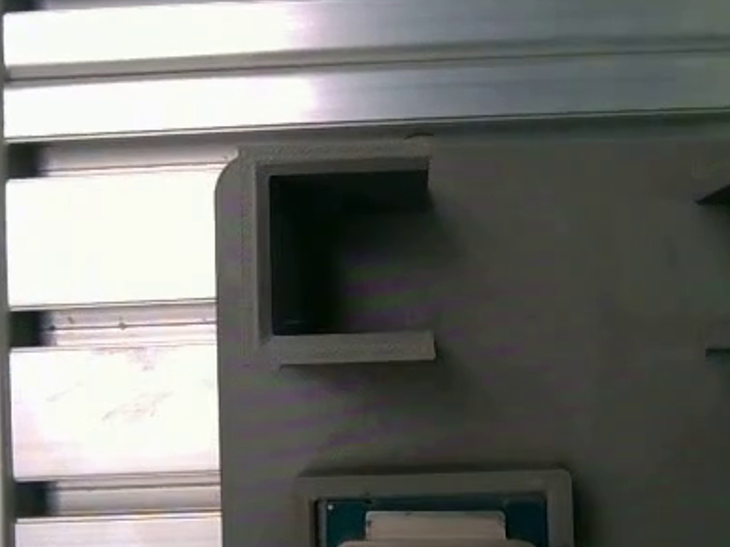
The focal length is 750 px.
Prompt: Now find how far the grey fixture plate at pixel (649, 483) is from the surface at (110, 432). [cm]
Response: 12.3 cm

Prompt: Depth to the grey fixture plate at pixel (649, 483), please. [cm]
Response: 16.0 cm

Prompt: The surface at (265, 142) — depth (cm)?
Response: 17.9 cm

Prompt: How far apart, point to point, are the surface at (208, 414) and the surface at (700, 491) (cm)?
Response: 11.2 cm

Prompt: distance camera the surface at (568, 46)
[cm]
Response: 17.7 cm

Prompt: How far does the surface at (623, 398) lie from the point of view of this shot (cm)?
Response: 16.2 cm

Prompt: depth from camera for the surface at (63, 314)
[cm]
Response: 17.9 cm

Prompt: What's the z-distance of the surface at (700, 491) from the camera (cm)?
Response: 15.9 cm

